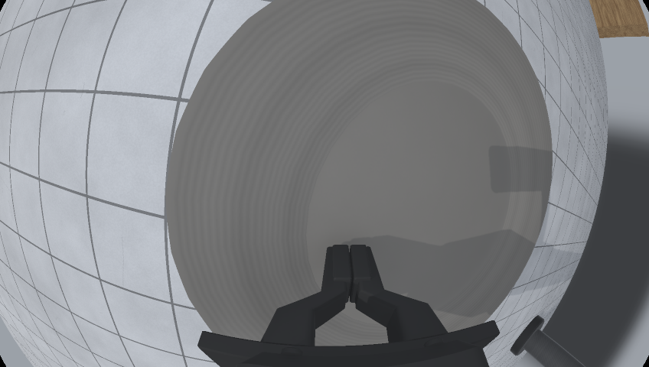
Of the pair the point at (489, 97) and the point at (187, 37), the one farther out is the point at (489, 97).
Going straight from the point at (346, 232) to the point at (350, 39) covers 0.077 metres.
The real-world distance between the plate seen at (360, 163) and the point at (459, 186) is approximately 0.060 metres.
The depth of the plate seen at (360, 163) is 0.090 metres.
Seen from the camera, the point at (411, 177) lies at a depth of 0.097 metres.
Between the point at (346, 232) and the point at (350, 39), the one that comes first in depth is the point at (350, 39).
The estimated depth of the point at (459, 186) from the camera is 0.106 metres.
